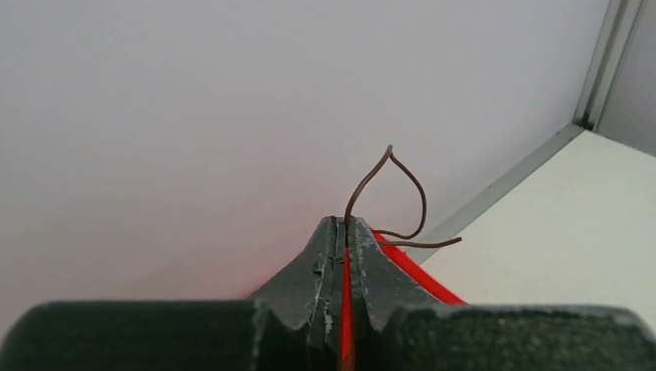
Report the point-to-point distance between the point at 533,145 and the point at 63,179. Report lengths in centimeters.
Approx. 49.6 centimetres.
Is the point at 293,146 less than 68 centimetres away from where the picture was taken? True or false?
True.
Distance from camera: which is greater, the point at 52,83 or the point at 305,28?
The point at 305,28.
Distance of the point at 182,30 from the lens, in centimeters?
Approx. 20.7 centimetres.
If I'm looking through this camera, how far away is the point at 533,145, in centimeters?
Approx. 52.1 centimetres.
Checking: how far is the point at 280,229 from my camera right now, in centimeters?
Approx. 31.3 centimetres.
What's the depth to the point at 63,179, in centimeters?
Approx. 20.5 centimetres.
